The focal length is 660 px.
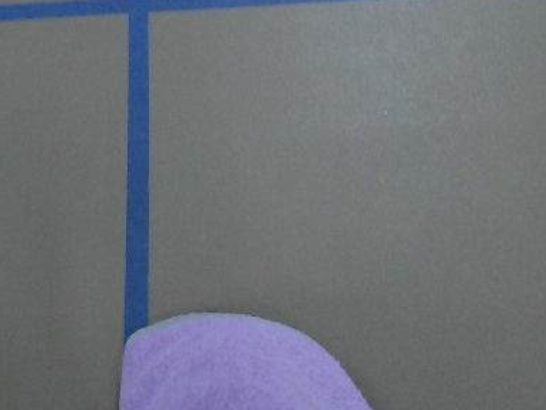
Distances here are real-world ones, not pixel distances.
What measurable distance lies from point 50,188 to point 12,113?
44 millimetres

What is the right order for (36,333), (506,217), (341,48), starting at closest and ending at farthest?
(36,333), (506,217), (341,48)

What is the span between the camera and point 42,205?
0.965 feet

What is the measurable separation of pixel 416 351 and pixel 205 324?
88 millimetres

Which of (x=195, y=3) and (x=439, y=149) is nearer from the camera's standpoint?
(x=439, y=149)

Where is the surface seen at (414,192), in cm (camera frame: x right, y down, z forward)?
(6.4, -0.6, 30.1)

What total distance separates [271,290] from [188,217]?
0.049 metres

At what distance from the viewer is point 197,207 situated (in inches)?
11.65

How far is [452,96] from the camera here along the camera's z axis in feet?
1.046

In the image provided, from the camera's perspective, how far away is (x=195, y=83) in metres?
0.318

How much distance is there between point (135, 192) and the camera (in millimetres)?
298

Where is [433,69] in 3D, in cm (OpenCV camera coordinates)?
(7.8, -6.6, 32.4)

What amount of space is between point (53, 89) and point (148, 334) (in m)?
0.130

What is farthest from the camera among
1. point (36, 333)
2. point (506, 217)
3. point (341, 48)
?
point (341, 48)

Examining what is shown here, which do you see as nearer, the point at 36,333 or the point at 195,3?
the point at 36,333

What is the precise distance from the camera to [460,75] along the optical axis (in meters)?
0.323

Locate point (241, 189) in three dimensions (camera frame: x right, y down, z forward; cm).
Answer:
(-1.4, -0.7, 29.9)

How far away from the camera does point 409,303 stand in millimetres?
284

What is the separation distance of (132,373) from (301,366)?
0.214 ft

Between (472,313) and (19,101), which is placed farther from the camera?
(19,101)

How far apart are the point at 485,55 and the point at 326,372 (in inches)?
6.94

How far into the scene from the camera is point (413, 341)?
0.914 feet

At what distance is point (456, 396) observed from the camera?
272mm
